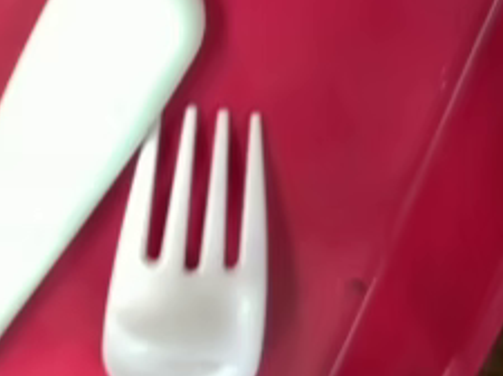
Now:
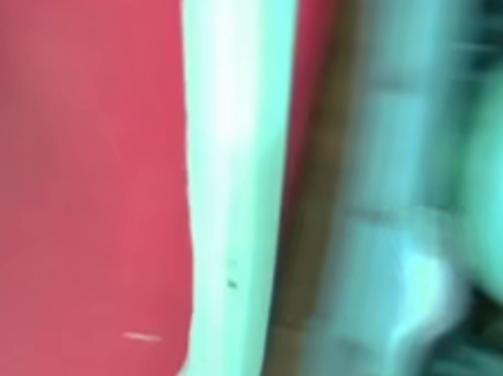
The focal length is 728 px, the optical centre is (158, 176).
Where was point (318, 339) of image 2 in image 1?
out of view
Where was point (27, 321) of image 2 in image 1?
out of view
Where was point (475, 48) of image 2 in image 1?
out of view
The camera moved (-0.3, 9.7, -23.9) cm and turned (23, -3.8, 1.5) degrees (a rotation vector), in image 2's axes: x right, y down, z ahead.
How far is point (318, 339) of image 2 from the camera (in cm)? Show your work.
Same point in image 1: out of view, so can't triangulate
Estimated depth ≈ 33.7 cm
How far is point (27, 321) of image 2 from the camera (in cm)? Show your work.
Same point in image 1: out of view, so can't triangulate
Estimated depth ≈ 35.0 cm
